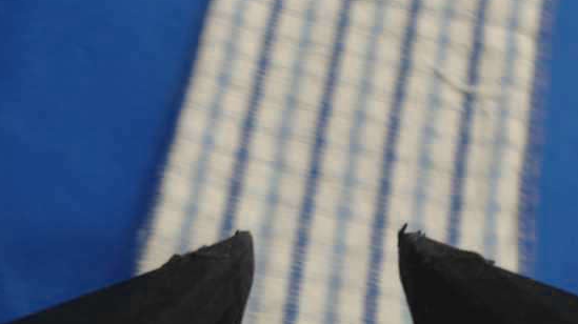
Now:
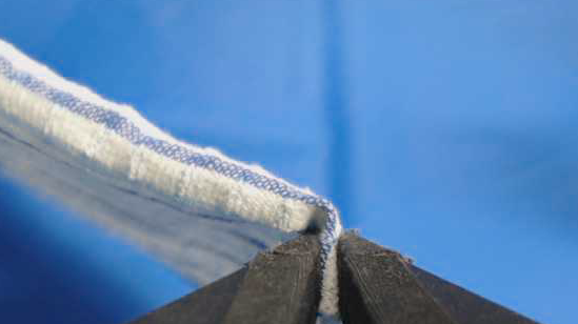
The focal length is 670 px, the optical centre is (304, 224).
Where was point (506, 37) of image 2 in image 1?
out of view
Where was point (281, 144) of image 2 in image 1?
out of view
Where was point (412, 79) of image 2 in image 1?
out of view
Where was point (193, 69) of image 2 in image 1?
out of view
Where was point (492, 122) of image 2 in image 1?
out of view
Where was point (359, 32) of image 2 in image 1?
out of view
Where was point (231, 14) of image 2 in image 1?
out of view
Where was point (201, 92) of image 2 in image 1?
out of view
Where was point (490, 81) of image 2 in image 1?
out of view
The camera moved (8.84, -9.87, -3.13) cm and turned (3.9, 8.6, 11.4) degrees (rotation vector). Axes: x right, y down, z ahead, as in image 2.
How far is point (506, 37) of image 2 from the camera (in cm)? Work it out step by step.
Match in image 1: out of view, so can't triangulate
Depth by eye ≈ 41.4 cm
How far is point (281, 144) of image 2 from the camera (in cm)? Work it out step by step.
Match in image 1: out of view, so can't triangulate
Depth by eye ≈ 36.2 cm
